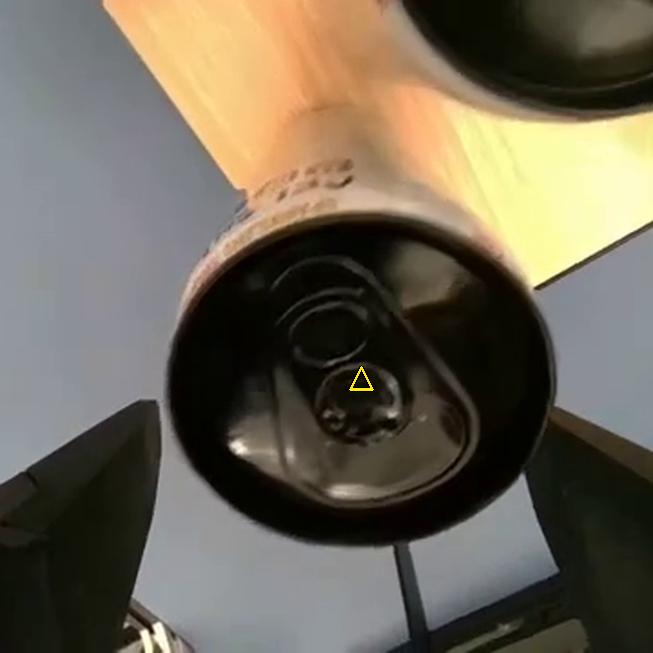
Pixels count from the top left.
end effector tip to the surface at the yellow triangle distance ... 25 millimeters
